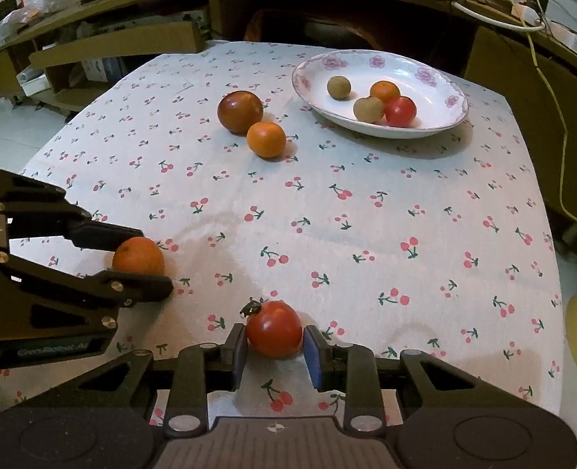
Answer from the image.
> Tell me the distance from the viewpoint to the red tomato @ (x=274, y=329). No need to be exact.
133 mm.
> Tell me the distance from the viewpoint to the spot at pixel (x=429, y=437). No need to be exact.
46 mm.
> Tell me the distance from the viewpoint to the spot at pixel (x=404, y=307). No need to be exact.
174 mm.
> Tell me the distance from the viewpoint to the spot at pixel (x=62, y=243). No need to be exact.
213 mm.
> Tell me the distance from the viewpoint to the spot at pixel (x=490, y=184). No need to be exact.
234 mm.
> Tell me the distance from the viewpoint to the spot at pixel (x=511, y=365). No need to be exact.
143 mm.
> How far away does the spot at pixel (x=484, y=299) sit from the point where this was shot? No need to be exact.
Around 171 mm.
